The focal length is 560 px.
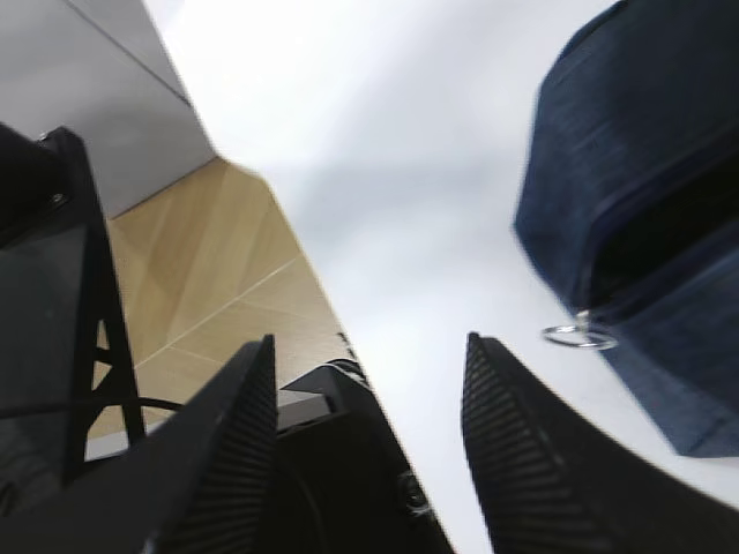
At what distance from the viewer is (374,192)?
1.448 feet

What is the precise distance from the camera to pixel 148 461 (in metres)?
0.075

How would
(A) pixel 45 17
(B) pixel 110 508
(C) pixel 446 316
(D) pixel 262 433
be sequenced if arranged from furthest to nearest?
(A) pixel 45 17
(C) pixel 446 316
(D) pixel 262 433
(B) pixel 110 508

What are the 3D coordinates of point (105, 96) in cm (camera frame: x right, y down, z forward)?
(-52.1, -31.3, 111.7)

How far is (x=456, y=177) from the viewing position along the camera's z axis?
0.423 meters

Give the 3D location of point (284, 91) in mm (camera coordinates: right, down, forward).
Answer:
(-76, -142, 491)

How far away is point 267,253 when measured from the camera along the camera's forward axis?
4.307ft

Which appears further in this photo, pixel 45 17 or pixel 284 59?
pixel 45 17

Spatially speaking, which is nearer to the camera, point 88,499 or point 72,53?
point 88,499

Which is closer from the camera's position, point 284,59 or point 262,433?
point 262,433

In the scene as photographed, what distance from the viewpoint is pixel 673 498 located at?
0.066 meters

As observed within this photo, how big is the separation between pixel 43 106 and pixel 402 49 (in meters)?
0.911

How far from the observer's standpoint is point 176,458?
7.5 centimetres

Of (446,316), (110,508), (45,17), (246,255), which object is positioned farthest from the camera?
(246,255)

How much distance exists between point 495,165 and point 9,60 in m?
0.945

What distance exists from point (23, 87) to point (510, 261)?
1018 millimetres

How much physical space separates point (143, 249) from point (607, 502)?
1.478 metres

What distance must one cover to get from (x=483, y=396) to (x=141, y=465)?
2.27 inches

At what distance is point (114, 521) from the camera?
0.061 metres

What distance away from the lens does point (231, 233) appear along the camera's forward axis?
1358 millimetres

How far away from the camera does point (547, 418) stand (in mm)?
85

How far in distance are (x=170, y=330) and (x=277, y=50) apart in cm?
96.1

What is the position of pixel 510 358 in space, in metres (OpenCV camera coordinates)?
(0.026, 0.019, 0.106)
